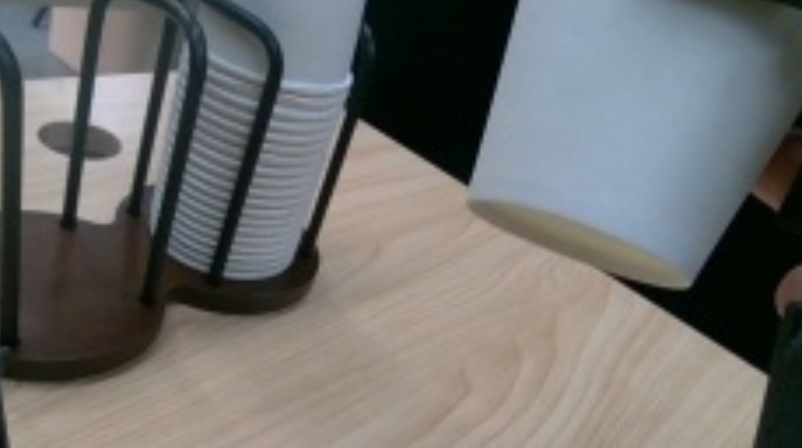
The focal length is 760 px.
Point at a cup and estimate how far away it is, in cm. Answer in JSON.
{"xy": [663, 71], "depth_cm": 14.7}
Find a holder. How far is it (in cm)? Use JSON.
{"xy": [82, 285], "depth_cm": 32.8}
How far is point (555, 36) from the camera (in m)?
0.158
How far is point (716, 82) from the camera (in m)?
0.147
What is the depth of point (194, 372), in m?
0.322
